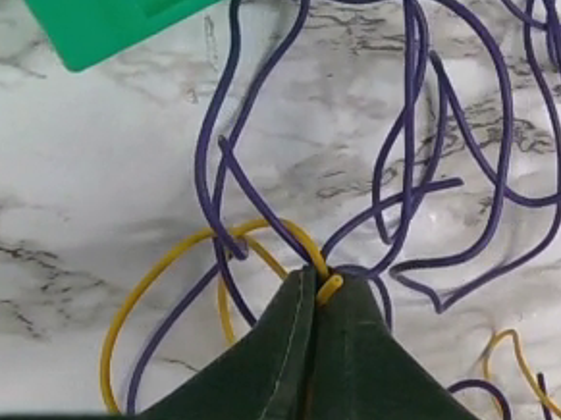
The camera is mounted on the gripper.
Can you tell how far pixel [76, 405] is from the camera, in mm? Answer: about 177 millimeters
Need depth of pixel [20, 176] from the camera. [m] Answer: about 0.161 meters
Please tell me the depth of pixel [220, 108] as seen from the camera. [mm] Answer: about 170 millimeters
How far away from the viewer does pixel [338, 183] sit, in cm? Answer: about 18.2 centimeters
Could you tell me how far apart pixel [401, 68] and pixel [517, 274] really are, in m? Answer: about 0.069 meters
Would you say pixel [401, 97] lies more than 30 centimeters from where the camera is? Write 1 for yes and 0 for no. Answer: 0
